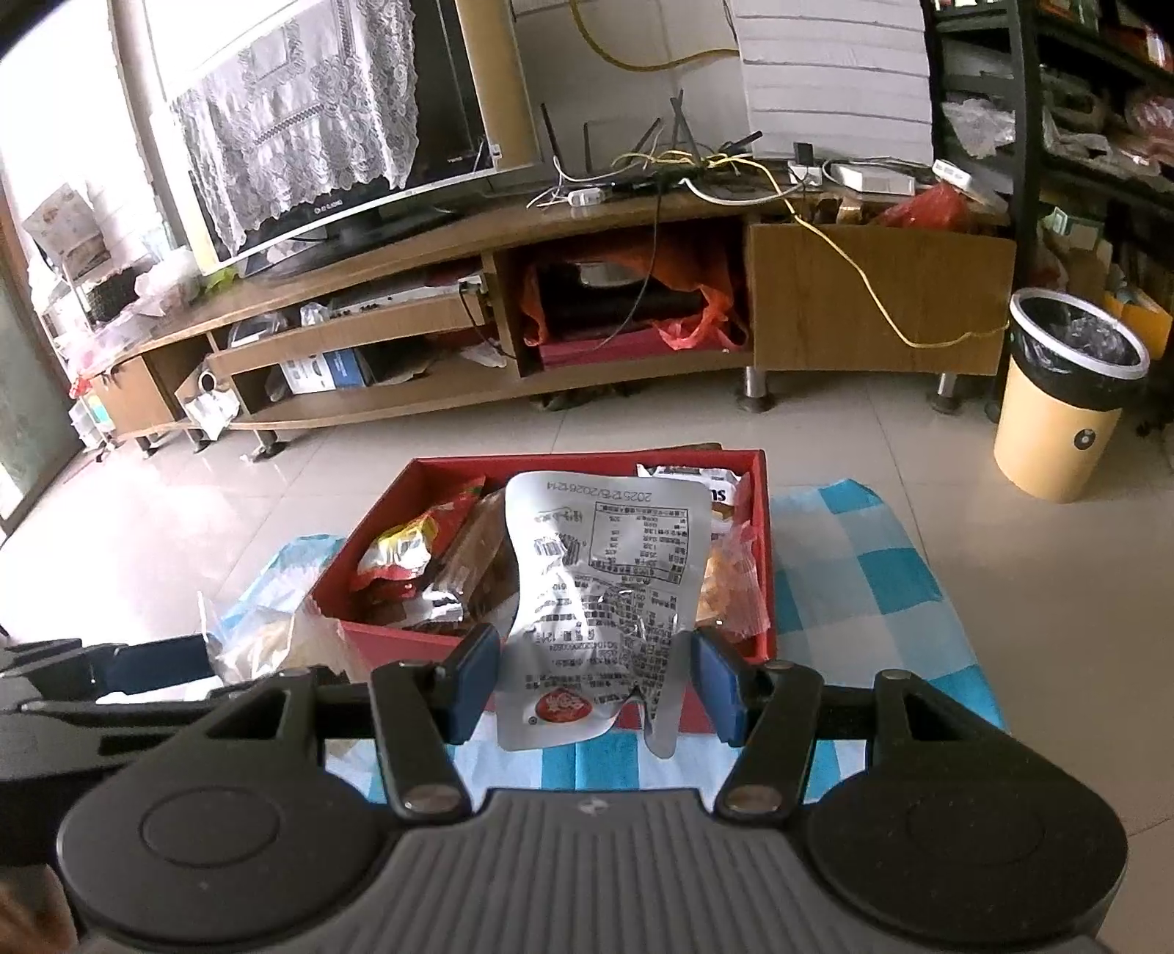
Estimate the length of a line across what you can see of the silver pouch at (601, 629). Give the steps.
Real span ≈ 7.4 cm
Endpoints: (596, 737), (609, 476)
Span in pixels = sqrt((609 - 596)^2 + (737 - 476)^2) = 261 px
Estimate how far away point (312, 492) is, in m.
1.011
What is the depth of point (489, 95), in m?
0.728
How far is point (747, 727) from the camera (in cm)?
9.1
